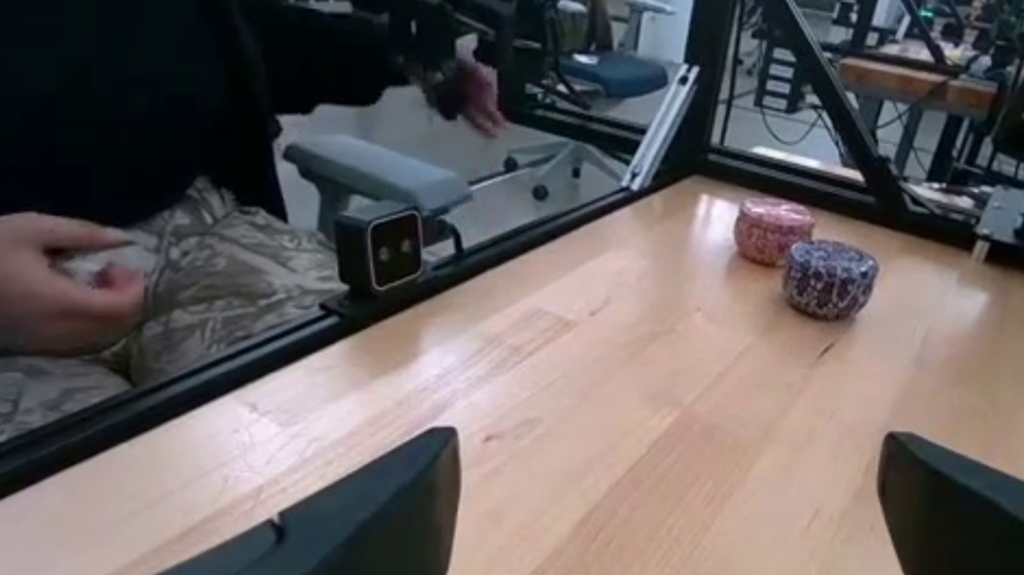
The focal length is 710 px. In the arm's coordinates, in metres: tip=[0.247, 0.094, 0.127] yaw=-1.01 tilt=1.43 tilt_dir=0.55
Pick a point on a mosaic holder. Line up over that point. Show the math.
Mosaic holder: at (829, 277)
Going straight down, the gripper lands: below the picture
Offset right in the picture ≈ 0.143 m
Offset up in the picture ≈ 0.350 m
Picture right, in the arm's axes = (cos(yaw), sin(yaw)) = (cos(-1.01), sin(-1.01)) = (0.532, -0.847)
Picture up, in the arm's axes = (-sin(yaw), cos(yaw)) = (0.847, 0.532)
Move = offset right × picture right + offset up × picture up = 0.143 × (0.532, -0.847) + 0.350 × (0.847, 0.532) = (0.373, 0.065) m
Goal = tip + move = (0.247, 0.094) + (0.373, 0.065) = (0.620, 0.159) m
Distance to move = √(0.373² + 0.065²) = 0.379 m
Lined up before the move (within 0.02 m)? 0.379 ≥ 0.02, so no
